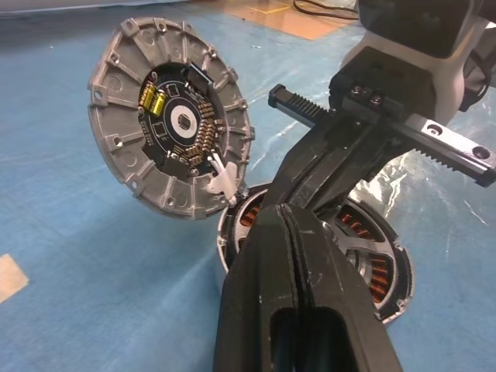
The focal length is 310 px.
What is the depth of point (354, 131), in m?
0.136
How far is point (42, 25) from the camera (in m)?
0.410
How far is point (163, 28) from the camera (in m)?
0.128
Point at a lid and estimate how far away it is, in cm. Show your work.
Position in the image: (173, 132)
Opposite edges: (135, 18), (204, 217)
Span in the image = √((204 - 135)² + (217 - 18)²) = 211 px
True span ≈ 8.6 cm
Depth = focal length × true span / span in the image = 310 × 8.6 / 211 = 12.6 cm
